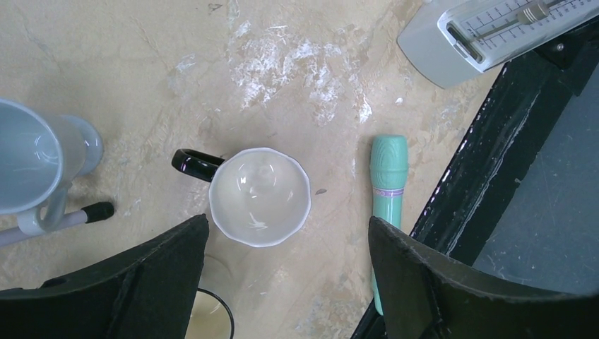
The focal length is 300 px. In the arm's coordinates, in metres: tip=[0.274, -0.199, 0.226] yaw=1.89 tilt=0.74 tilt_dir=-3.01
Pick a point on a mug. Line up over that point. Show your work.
Mug: at (252, 169)
Spot straight below the gripper: (264, 171)
Error right in the picture ≈ -0.016 m
Error up in the picture ≈ 0.014 m
Picture right, in the arm's axes = (cos(yaw), sin(yaw)) = (cos(1.89), sin(1.89)) = (-0.314, 0.949)
Picture up, in the arm's axes = (-sin(yaw), cos(yaw)) = (-0.949, -0.314)
Move = error right × picture right + error up × picture up = -0.016 × (-0.314, 0.949) + 0.014 × (-0.949, -0.314) = (-0.008, -0.020) m
Goal = tip + move = (0.274, -0.199) + (-0.008, -0.020) = (0.266, -0.219) m
Distance to move = √((-0.008)² + (-0.020)²) = 0.022 m
Lined up before moving (within 0.02 m)? 0.022 ≥ 0.02, so no
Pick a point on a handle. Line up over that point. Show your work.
Handle: at (196, 164)
Spot straight below the gripper: (264, 171)
Error right in the picture ≈ -0.059 m
Error up in the picture ≈ 0.019 m
Picture right, in the arm's axes = (cos(yaw), sin(yaw)) = (cos(1.89), sin(1.89)) = (-0.314, 0.949)
Picture up, in the arm's axes = (-sin(yaw), cos(yaw)) = (-0.949, -0.314)
Move = error right × picture right + error up × picture up = -0.059 × (-0.314, 0.949) + 0.019 × (-0.949, -0.314) = (0.000, -0.062) m
Goal = tip + move = (0.274, -0.199) + (0.000, -0.062) = (0.274, -0.261) m
Distance to move = √(0.000² + (-0.062)²) = 0.062 m
Lined up before moving (within 0.02 m)? 0.062 ≥ 0.02, so no
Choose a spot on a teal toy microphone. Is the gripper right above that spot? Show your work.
Teal toy microphone: at (390, 145)
Spot straight below the gripper: (264, 171)
Error right in the picture ≈ 0.138 m
Error up in the picture ≈ 0.033 m
Picture right, in the arm's axes = (cos(yaw), sin(yaw)) = (cos(1.89), sin(1.89)) = (-0.314, 0.949)
Picture up, in the arm's axes = (-sin(yaw), cos(yaw)) = (-0.949, -0.314)
Move = error right × picture right + error up × picture up = 0.138 × (-0.314, 0.949) + 0.033 × (-0.949, -0.314) = (-0.075, 0.121) m
Goal = tip + move = (0.274, -0.199) + (-0.075, 0.121) = (0.199, -0.078) m
Distance to move = √((-0.075)² + 0.121²) = 0.142 m
Lined up (within 0.02 m)? 0.142 ≥ 0.02, so no
